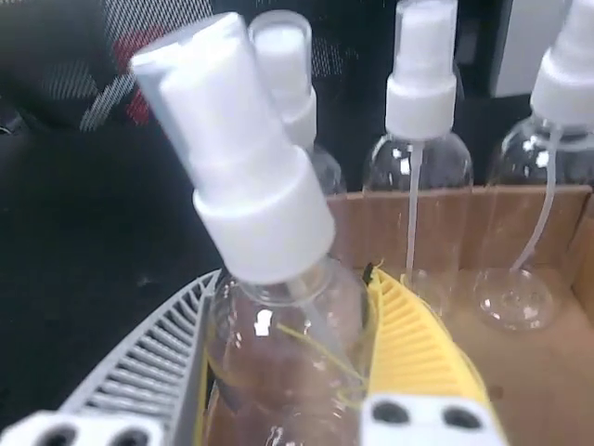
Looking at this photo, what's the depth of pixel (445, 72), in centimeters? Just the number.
12.9
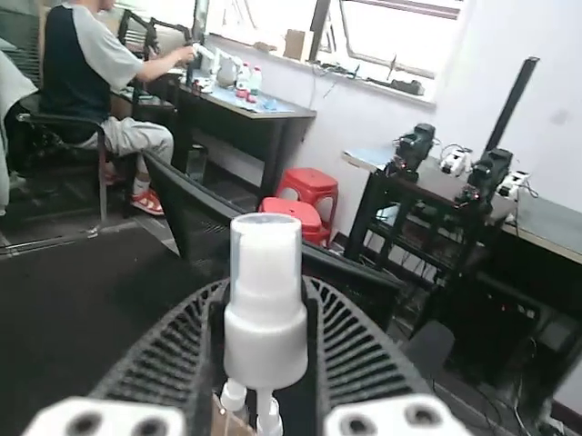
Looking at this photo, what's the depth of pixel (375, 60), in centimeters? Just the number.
209.5
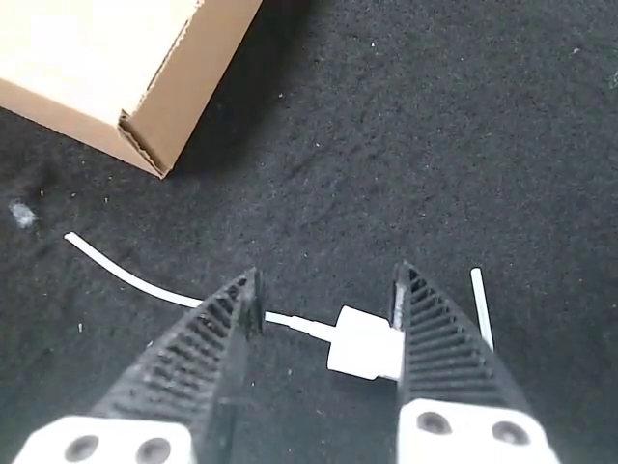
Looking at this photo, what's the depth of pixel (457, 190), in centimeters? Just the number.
18.4
